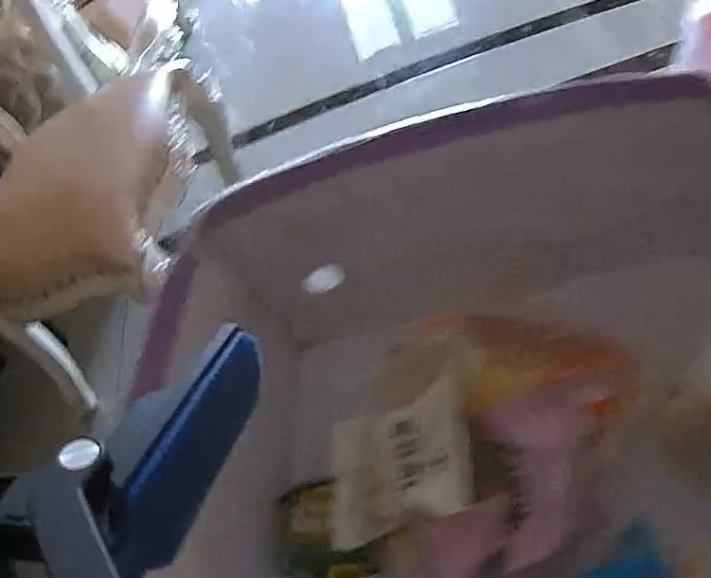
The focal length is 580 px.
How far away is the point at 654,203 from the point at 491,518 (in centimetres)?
16.6

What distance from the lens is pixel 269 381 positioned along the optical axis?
1.017 ft

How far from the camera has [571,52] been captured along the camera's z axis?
4.586 ft

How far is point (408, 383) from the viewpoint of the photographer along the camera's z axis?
26.8 cm

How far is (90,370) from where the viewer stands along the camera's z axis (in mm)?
1378

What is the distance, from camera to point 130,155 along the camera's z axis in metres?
0.940

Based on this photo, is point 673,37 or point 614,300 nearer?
point 614,300

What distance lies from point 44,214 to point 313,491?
865mm

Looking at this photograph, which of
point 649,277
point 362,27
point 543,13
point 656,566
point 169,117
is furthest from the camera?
point 362,27

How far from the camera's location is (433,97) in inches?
58.88

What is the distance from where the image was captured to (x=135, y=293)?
0.892 meters

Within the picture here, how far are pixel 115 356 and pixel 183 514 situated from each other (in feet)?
4.662

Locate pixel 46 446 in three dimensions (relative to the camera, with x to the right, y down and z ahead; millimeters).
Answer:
(-788, 424, 1287)

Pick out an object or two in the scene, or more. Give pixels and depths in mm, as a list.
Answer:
- purple-rimmed box (495, 201): 266 mm

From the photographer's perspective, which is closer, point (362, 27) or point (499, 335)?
point (499, 335)

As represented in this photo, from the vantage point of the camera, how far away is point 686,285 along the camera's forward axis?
26.8 cm

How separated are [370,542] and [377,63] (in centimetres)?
165.8

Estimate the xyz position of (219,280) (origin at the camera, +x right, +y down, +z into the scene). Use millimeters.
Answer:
(-67, -2, 281)
